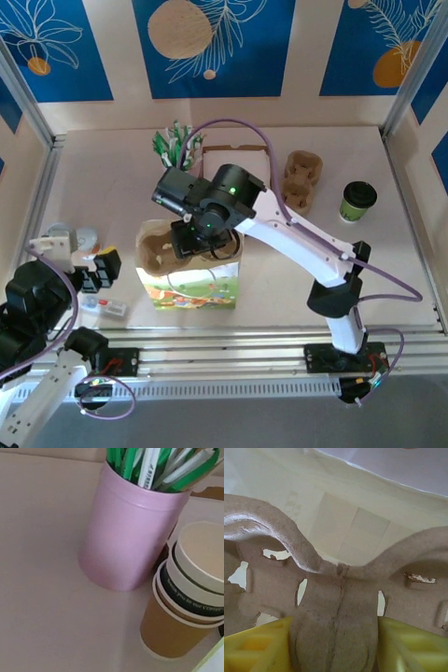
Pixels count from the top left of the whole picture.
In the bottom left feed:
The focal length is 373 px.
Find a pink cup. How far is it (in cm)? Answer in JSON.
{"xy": [127, 528], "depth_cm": 42.6}
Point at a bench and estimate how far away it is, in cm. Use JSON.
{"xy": [6, 609], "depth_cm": 45.0}
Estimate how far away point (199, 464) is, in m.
0.374
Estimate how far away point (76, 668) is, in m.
0.416
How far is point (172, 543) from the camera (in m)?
0.544
